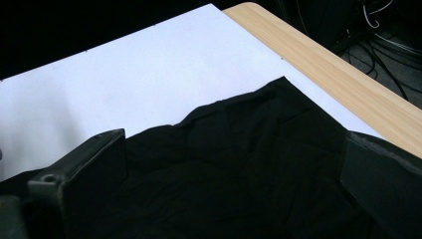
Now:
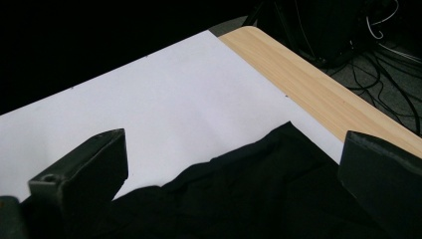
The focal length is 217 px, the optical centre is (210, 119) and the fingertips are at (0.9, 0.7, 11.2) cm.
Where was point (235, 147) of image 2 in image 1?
[236, 94]
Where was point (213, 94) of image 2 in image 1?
[216, 56]
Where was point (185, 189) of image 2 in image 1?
[193, 125]
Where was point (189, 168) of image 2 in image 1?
[196, 109]
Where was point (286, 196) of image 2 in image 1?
[279, 133]
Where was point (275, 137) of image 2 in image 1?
[271, 88]
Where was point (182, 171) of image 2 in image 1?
[190, 112]
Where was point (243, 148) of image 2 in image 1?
[243, 95]
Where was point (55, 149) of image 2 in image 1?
[74, 101]
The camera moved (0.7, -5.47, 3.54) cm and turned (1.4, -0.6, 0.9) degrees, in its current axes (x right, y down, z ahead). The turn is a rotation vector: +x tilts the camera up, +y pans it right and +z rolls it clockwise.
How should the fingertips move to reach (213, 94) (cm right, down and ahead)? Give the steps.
In image 1: (216, 56)
Lens distortion: small
Corrected for the turn = (216, 56) rotated by (-1.4, 0.6, -0.9) degrees = (217, 62)
Disparity in y = 62 - 94 = -32 px
Pixels from centre = 62 - 119 = -57 px
Depth = (focal length * move down - pixels from centre * move ahead) / disparity = (217 * (-5.47) - (-57) * 3.54) / (-32) = (-1186.99 - (-201.78)) / (-32) = -985.21 / (-32) = 30.8 cm
Right of the camera = (x - centre x) * depth / focal length = (213 - 210) * 30.8 / 217 = 0.4 cm
Down from the camera = (y - centre y) * depth / focal length = (94 - 119) * 30.8 / 217 = -3.5 cm
From the fingertips = (right, down, depth) - fingertips = (0.4, -3.5, 30.8) - (0.9, 0.7, 11.2) = (-0.5, -4.2, 19.6) cm
Would closing now pinch that exact spot? no
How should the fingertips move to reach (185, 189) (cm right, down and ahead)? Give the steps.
In image 1: (193, 125)
Lens distortion: small
Corrected for the turn = (193, 125) rotated by (-1.4, 0.6, -0.9) degrees = (195, 131)
Disparity in y = 131 - 189 = -58 px
Pixels from centre = 131 - 119 = 12 px
Depth = (focal length * move down - pixels from centre * move ahead) / disparity = (217 * (-5.47) - 12 * 3.54) / (-58) = (-1186.99 - 42.48) / (-58) = -1229.47 / (-58) = 21.2 cm
Right of the camera = (x - centre x) * depth / focal length = (185 - 210) * 21.2 / 217 = -2.4 cm
Down from the camera = (y - centre y) * depth / focal length = (189 - 119) * 21.2 / 217 = 6.8 cm
From the fingertips = (right, down, depth) - fingertips = (-2.4, 6.8, 21.2) - (0.9, 0.7, 11.2) = (-3.3, 6.1, 10.0) cm
Would closing now pinch that exact spot? no
